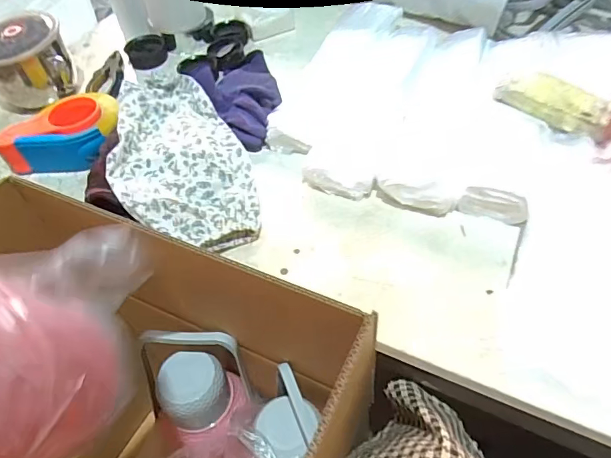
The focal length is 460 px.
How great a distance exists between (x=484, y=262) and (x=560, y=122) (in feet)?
0.763

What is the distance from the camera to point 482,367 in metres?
0.454

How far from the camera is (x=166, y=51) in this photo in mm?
893

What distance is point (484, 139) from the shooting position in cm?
62.9

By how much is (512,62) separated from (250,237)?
1.575ft

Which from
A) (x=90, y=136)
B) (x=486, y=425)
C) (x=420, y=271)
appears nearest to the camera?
(x=420, y=271)

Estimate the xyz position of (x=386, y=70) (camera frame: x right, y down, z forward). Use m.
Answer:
(0.132, -0.259, 0.751)

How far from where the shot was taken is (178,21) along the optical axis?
877 millimetres

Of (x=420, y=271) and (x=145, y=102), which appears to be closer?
(x=420, y=271)

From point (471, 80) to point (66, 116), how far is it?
24.25 inches

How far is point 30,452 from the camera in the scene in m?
0.326

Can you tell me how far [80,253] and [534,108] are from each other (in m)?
0.582

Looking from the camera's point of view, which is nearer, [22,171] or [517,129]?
[517,129]

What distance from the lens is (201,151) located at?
23.74 inches

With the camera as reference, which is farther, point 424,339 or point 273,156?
point 273,156

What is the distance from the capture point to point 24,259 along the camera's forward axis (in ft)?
1.305

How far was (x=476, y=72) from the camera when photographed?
2.310 ft

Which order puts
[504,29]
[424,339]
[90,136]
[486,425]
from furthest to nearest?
[504,29] → [90,136] → [486,425] → [424,339]

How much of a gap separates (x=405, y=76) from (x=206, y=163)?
344mm

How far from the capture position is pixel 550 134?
0.611 metres

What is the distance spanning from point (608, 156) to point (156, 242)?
1.781 feet

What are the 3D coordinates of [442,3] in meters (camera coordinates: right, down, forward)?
(0.253, -0.415, 0.849)

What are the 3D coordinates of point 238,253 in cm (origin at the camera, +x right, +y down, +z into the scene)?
(-8.1, 3.0, 55.7)
